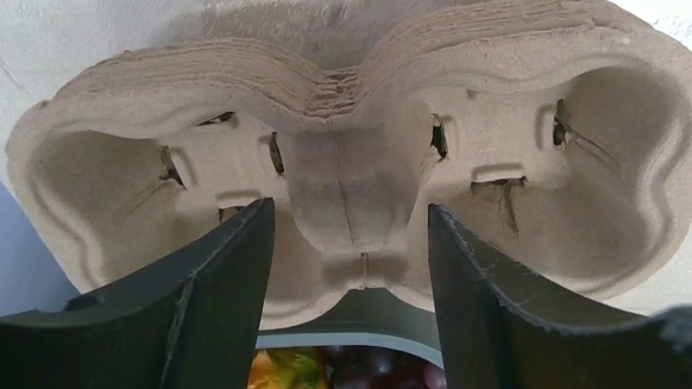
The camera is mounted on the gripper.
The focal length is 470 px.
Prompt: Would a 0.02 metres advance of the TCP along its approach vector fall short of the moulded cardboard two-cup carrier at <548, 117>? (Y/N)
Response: Y

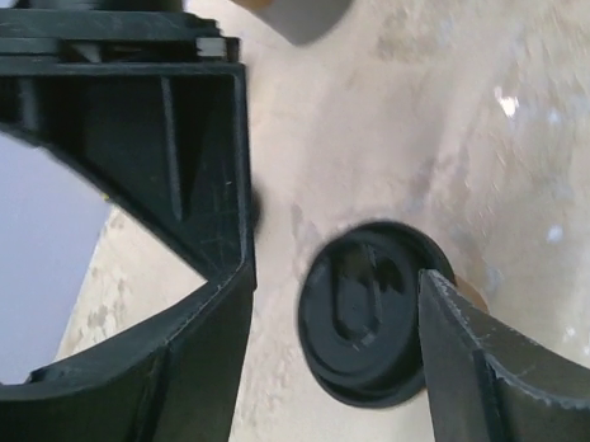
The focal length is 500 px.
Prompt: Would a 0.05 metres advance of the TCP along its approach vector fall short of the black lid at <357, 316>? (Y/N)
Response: N

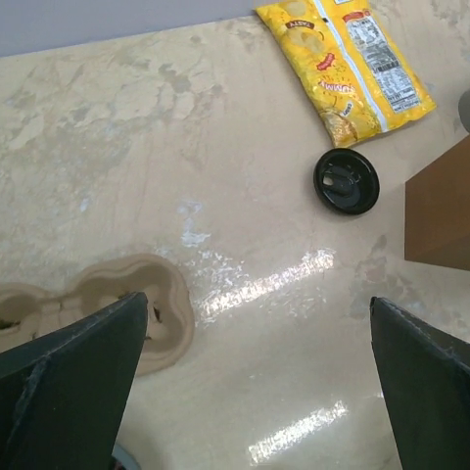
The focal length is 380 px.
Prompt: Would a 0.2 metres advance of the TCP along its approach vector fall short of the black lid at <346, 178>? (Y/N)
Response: Y

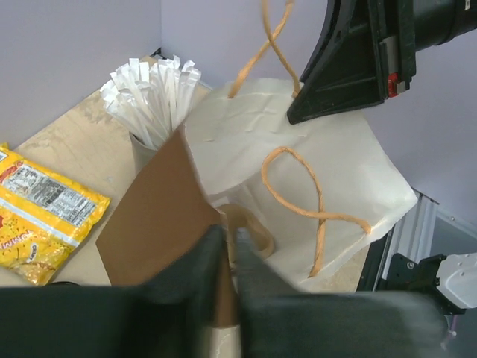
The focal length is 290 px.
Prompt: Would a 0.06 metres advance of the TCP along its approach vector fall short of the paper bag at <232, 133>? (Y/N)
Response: Y

